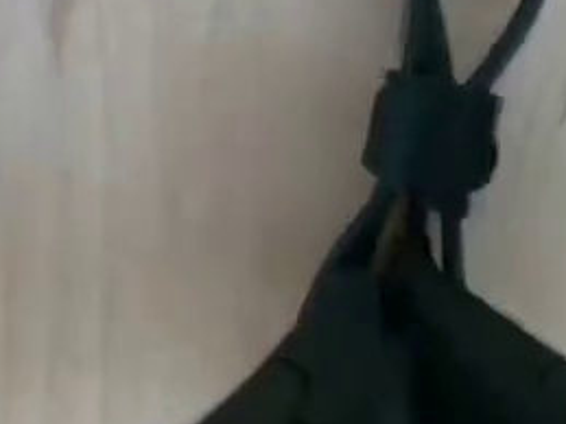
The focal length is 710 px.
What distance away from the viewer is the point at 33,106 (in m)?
0.107

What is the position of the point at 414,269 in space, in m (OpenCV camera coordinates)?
(0.019, 0.008, 0.102)

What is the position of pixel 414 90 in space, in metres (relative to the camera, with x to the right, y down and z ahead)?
(0.019, -0.018, 0.101)

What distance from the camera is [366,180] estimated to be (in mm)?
110

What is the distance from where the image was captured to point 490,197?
0.366 feet

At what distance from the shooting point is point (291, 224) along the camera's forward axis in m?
0.111

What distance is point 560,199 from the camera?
113 mm

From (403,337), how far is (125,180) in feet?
0.155

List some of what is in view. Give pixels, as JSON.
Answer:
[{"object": "black cable", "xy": [435, 125]}]

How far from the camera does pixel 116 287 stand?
112mm

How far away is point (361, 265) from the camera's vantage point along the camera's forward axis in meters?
0.106

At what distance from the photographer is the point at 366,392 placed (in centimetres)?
7.0

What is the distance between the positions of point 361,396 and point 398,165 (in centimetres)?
4.4

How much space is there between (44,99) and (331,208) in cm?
4.6
